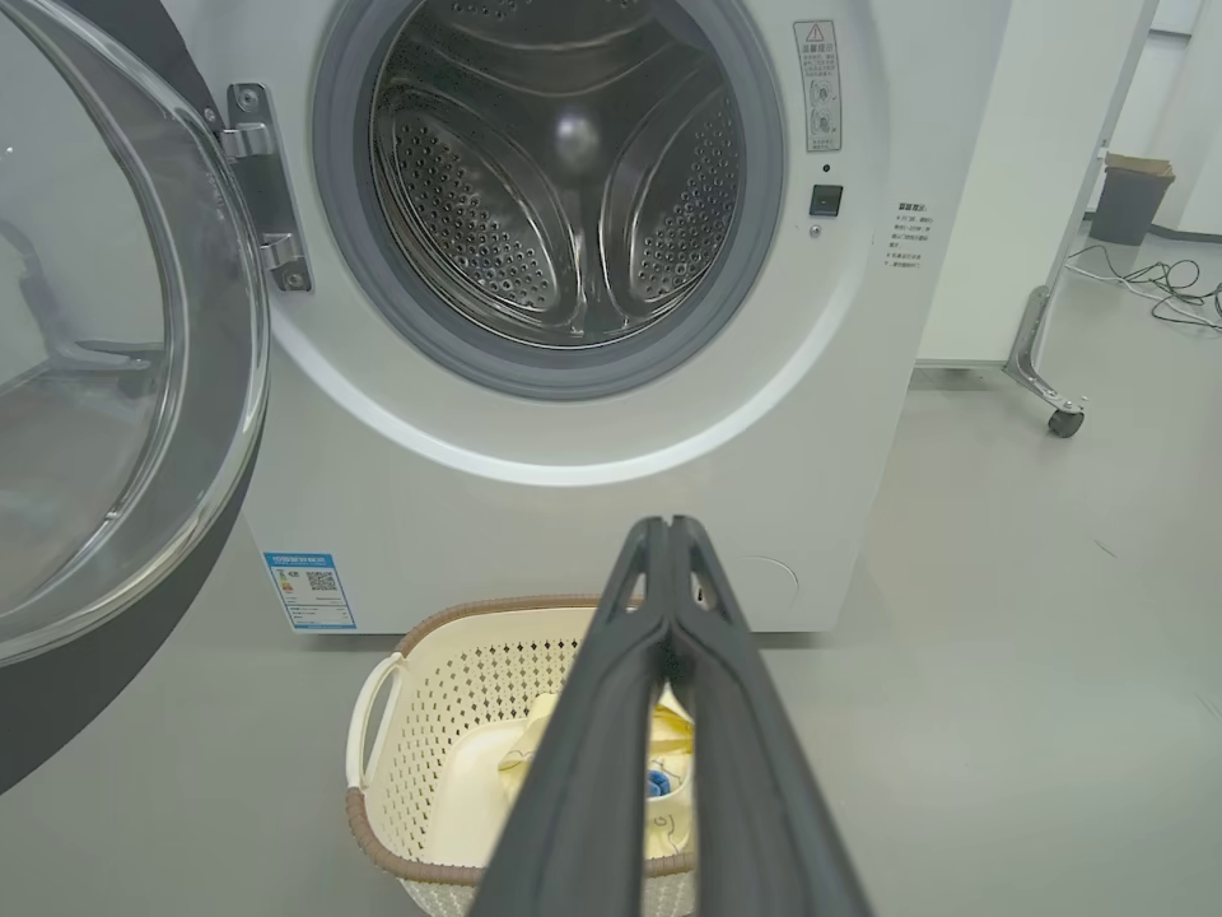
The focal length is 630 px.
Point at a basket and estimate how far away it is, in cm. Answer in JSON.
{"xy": [486, 657], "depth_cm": 56.8}
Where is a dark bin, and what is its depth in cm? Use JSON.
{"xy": [1137, 176], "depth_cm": 267.5}
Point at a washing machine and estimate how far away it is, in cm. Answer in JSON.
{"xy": [667, 380], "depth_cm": 53.7}
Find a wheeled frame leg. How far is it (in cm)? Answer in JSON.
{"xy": [1068, 415], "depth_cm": 114.8}
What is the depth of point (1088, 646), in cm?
72.7
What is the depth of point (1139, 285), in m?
2.11
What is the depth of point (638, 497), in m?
0.58
